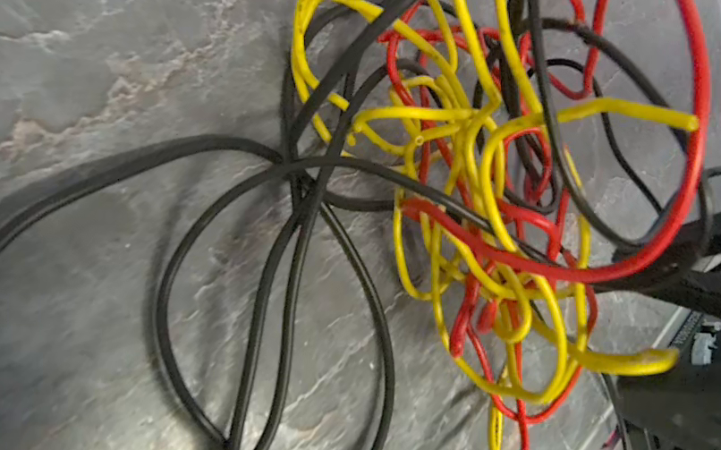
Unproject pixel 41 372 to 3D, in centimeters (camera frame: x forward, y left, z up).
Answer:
(13.2, 6.6, -2.8)

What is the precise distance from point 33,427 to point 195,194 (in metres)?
0.06

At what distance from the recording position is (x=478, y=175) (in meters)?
0.16

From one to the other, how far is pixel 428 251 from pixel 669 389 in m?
0.09

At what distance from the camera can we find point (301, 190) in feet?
0.58

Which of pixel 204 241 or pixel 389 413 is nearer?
pixel 204 241

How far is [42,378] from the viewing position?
0.13 metres

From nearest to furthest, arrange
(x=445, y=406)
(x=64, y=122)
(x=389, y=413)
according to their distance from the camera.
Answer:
(x=64, y=122) < (x=389, y=413) < (x=445, y=406)

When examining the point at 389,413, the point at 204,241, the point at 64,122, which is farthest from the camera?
the point at 389,413

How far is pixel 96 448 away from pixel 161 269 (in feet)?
0.12

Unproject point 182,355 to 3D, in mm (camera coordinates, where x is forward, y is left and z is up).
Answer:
(153, 43, -29)

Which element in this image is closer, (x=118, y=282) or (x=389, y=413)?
(x=118, y=282)

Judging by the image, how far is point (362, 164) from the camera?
0.565 feet

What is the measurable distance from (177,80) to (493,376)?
0.15m

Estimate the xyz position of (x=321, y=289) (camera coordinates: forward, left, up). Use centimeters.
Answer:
(18.4, 1.1, -1.7)

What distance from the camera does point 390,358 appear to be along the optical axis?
197 millimetres

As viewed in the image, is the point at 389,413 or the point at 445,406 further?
the point at 445,406

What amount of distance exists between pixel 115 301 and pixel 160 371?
19 millimetres

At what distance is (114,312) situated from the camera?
0.14 m

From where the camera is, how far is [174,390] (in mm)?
150

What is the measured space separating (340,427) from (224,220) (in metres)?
0.07

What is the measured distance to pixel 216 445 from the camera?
0.519 feet

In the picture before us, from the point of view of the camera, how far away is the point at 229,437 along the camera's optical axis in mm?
158
